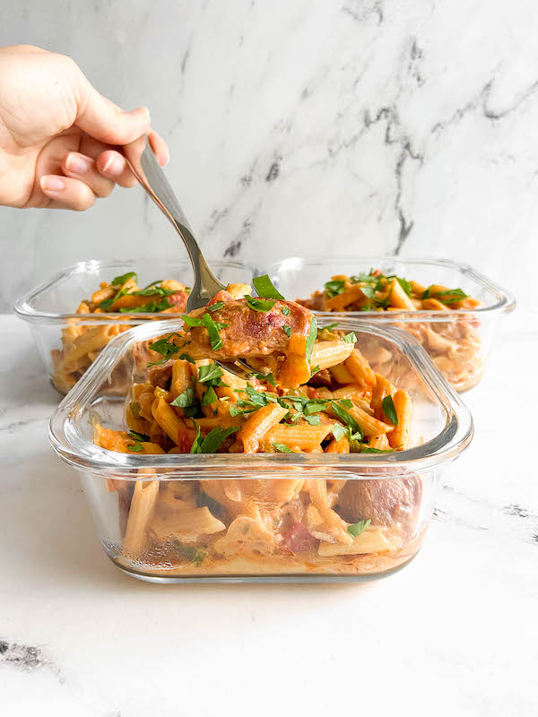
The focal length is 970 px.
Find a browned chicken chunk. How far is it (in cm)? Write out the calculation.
Pixel: (249, 327)
Edge pixels: (188, 333), (310, 321)
Apparent size = sqrt((310 - 188)^2 + (333 - 321)^2) = 123 px
Real size ≈ 4.9 cm
Depth = focal length * real size / apparent size = 970 * 4.9 / 123 = 38.6 cm
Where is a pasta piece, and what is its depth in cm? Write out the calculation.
Pixel: (359, 545)
Edge pixels: (317, 551), (393, 543)
Apparent size = sqrt((393 - 317)^2 + (551 - 543)^2) = 76 px
Real size ≈ 2.8 cm
Depth = focal length * real size / apparent size = 970 * 2.8 / 76 = 35.7 cm
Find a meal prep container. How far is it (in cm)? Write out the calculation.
Pixel: (250, 550)
Edge pixels: (82, 479), (465, 446)
Apparent size = sqrt((465 - 82)^2 + (479 - 446)^2) = 384 px
Real size ≈ 14.1 cm
Depth = focal length * real size / apparent size = 970 * 14.1 / 384 = 35.6 cm
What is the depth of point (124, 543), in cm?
36.1
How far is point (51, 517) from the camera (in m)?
0.420
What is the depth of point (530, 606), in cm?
37.1
